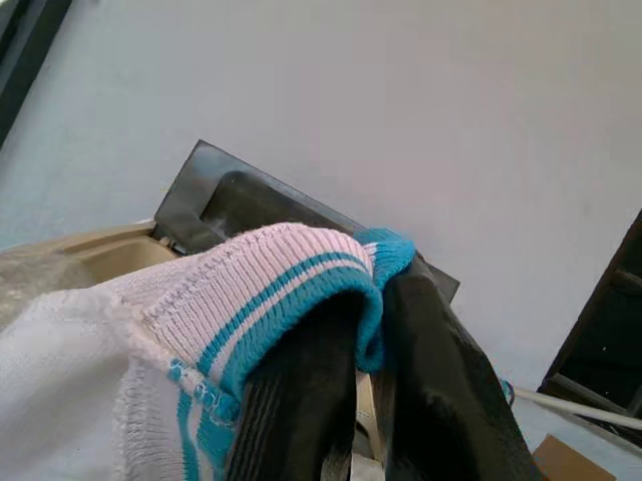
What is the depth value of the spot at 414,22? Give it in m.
0.776 m

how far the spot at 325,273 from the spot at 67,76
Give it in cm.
94.4 cm

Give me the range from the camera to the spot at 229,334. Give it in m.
0.067 m

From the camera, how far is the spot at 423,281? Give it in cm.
7.4 cm

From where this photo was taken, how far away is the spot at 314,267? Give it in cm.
6.6 cm

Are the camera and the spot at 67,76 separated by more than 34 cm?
yes

